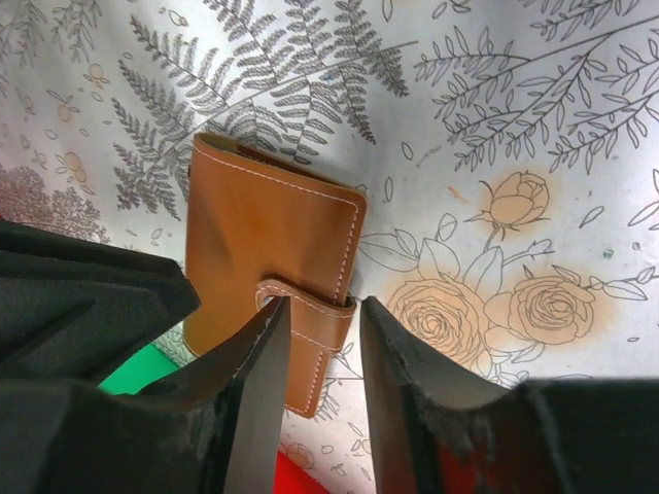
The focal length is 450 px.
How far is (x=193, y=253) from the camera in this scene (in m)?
0.183

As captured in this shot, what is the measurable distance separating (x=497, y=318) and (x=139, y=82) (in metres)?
0.175

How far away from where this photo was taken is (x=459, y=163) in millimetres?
147

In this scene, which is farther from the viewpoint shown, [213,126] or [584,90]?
[213,126]

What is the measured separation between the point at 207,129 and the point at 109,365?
0.100 metres

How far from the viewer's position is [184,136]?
0.628 ft

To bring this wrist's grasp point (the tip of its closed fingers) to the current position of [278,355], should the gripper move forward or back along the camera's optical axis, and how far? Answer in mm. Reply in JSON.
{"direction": "back", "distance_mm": 29}

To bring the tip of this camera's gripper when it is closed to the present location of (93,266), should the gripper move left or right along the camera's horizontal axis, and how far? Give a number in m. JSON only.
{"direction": "left", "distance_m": 0.072}

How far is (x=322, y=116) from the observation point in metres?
0.162

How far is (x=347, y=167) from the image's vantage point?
0.164 m

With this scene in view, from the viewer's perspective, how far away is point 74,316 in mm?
134

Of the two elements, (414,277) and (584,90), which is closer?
(584,90)

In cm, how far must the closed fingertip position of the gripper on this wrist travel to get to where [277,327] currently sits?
3.2

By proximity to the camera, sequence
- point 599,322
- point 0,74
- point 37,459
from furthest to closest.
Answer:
1. point 0,74
2. point 599,322
3. point 37,459

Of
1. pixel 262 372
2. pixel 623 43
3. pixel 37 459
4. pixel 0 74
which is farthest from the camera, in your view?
pixel 0 74

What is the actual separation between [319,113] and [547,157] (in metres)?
0.078

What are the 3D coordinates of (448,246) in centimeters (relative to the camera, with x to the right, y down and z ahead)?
(4.2, 0.0, 15.9)

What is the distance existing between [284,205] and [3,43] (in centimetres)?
18.2

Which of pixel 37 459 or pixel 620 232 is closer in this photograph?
pixel 37 459

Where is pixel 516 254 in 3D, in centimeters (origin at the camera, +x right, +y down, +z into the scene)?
(6.3, 0.3, 15.0)

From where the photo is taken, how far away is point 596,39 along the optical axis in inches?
4.75

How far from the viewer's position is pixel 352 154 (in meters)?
0.162

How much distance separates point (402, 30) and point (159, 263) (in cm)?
11.6

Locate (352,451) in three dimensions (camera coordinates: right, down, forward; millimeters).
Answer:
(11, 100, 215)

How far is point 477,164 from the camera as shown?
0.145 m

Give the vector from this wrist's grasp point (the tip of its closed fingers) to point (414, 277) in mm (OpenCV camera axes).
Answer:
(34, -8, 20)

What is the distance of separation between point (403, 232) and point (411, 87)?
1.97 inches
